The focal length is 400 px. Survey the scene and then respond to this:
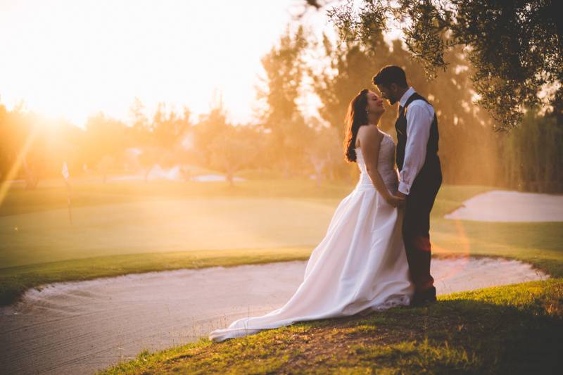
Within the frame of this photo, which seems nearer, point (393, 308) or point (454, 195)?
point (393, 308)

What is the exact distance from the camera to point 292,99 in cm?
3119

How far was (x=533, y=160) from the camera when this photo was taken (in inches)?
1211

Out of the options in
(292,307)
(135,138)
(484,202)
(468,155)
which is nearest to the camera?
(292,307)

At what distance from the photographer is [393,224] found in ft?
15.6

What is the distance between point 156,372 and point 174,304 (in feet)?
11.3

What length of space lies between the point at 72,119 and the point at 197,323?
1729 inches

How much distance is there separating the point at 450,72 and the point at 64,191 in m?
29.3

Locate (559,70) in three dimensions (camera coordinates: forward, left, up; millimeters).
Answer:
(6070, -4184, 1761)

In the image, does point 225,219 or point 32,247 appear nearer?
point 32,247

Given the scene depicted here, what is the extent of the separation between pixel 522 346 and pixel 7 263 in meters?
11.6

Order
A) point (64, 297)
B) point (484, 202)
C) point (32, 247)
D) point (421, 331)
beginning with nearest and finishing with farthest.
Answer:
point (421, 331), point (64, 297), point (32, 247), point (484, 202)

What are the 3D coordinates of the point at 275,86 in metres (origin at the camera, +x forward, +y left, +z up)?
(33.38, 0.50, 8.40)

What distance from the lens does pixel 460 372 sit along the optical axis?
10.1 ft

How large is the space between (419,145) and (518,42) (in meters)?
2.42

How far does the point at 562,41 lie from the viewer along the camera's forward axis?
210 inches

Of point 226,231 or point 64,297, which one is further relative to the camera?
point 226,231

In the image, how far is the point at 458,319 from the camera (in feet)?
13.5

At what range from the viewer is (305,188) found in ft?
132

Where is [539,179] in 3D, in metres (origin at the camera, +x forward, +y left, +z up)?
(31.12, -19.93, 0.65)

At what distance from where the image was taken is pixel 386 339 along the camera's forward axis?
12.4 feet

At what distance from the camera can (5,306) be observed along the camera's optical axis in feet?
23.0

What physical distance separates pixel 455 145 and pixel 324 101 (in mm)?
11465
